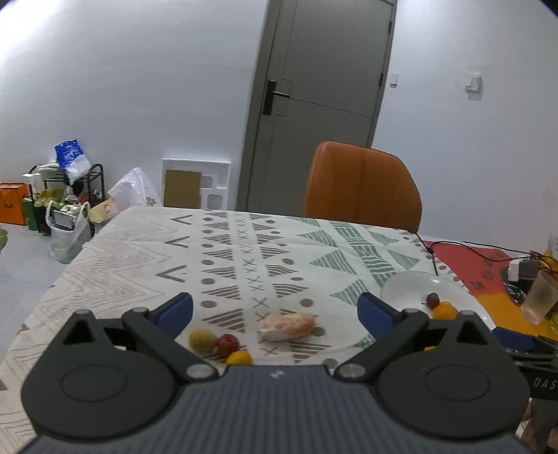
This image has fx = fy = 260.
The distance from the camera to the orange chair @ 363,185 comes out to 0.843 metres.
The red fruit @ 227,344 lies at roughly 0.232 metres from the camera.
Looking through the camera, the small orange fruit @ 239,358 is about 0.219 metres away.
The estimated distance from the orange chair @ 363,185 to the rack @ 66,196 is 1.773 metres.
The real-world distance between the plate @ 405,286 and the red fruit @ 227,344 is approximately 0.268 metres.
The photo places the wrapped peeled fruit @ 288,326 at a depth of 0.265 metres.
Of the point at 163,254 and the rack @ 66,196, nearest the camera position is the point at 163,254.
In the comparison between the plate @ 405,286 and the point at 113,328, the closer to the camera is the point at 113,328.
